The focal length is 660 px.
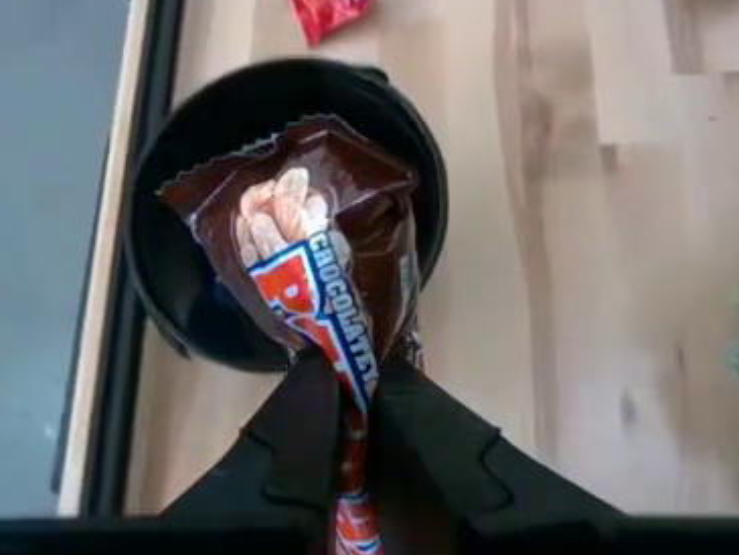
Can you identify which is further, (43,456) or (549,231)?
(43,456)

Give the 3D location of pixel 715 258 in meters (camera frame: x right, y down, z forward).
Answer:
(0.188, -0.011, 0.381)

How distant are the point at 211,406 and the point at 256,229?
30.4cm

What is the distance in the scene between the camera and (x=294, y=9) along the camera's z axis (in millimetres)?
449

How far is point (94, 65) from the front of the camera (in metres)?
1.46

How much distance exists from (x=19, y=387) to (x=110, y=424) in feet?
3.52

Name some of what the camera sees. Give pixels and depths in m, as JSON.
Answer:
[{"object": "dark brown candy bar", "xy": [320, 270], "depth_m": 0.094}]

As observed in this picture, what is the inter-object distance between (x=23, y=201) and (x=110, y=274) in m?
1.17

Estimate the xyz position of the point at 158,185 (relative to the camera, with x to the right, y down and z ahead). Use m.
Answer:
(-0.103, -0.045, 0.311)

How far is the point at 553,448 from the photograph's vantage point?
361mm

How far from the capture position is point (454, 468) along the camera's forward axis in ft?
0.23

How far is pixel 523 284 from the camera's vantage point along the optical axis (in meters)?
0.39

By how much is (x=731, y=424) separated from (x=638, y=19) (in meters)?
0.24

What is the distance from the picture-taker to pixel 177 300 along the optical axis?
0.31 meters

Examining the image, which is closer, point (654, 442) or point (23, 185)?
point (654, 442)

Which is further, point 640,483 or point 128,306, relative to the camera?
point 128,306

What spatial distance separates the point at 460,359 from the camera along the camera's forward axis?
1.238 ft

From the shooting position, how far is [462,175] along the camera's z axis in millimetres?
407
